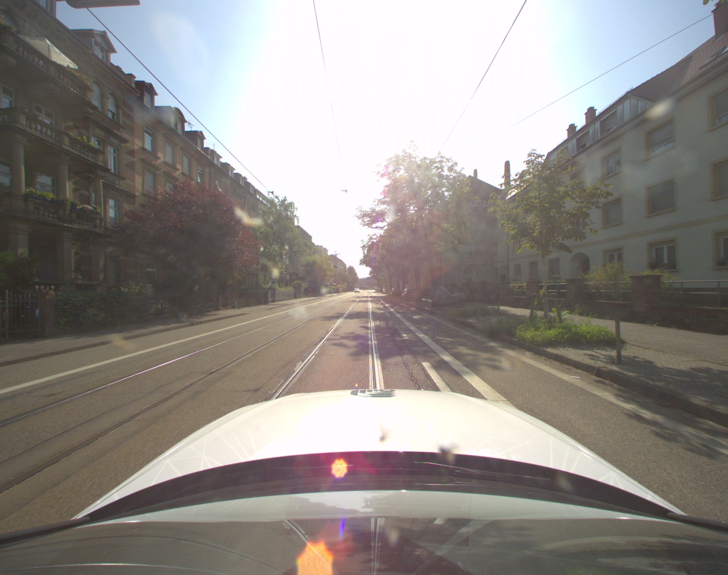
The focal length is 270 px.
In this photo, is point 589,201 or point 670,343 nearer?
point 670,343

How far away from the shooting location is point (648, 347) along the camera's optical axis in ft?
19.8

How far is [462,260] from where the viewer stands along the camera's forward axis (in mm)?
32676

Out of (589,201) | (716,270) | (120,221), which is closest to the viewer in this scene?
(589,201)

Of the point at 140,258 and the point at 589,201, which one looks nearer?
the point at 589,201

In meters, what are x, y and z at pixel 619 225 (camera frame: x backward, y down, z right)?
(-16.30, -3.55, 14.96)

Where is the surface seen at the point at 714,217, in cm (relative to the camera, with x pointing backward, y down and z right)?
(-1181, -294, 1497)

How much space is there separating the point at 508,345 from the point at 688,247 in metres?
13.1

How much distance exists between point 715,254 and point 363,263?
5031 centimetres

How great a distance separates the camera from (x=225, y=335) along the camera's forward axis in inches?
366

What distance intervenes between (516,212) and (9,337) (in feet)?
51.9

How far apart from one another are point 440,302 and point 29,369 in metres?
16.3

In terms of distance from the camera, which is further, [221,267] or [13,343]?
[221,267]

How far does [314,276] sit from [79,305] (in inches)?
1903

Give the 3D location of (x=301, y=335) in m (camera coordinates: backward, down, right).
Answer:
(-8.85, 1.59, -2.19)

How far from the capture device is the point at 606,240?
56.4 feet

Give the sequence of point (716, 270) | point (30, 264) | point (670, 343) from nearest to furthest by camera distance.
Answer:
1. point (670, 343)
2. point (30, 264)
3. point (716, 270)

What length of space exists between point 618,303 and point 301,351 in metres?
11.2

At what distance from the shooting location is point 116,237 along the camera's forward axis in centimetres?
1578

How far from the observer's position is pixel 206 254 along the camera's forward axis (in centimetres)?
1688

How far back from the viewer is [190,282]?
16272 millimetres

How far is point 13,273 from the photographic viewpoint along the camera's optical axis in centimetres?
1006

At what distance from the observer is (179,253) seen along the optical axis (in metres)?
15.8
